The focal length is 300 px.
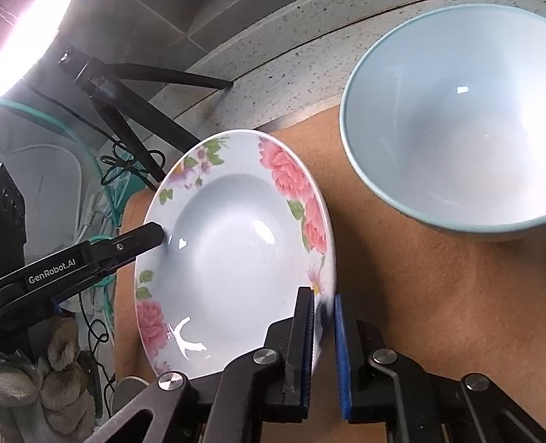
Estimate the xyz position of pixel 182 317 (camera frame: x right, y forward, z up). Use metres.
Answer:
(-0.068, 0.209, -0.070)

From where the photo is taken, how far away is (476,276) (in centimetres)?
11.1

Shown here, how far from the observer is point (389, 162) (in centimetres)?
10.8

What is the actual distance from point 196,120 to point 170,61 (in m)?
0.088

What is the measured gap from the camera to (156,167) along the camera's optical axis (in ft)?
1.058

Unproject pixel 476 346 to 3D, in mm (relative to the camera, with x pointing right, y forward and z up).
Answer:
(86, 102, -56)

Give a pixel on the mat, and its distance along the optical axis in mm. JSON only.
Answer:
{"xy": [489, 303], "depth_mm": 103}

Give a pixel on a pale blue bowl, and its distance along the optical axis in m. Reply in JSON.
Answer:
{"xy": [480, 121], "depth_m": 0.106}

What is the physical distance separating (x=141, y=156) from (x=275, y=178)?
20.2 cm

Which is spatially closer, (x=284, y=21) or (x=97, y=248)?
(x=97, y=248)

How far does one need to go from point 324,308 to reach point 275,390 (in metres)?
0.052

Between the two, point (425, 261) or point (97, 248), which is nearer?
point (425, 261)

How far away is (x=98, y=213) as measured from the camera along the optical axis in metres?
0.406

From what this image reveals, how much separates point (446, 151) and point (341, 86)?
0.149 metres

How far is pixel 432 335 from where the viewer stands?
0.381ft

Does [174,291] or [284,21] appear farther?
[284,21]

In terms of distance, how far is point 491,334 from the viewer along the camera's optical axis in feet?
0.324

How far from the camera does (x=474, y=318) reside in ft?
0.348

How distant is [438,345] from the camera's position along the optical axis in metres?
0.113
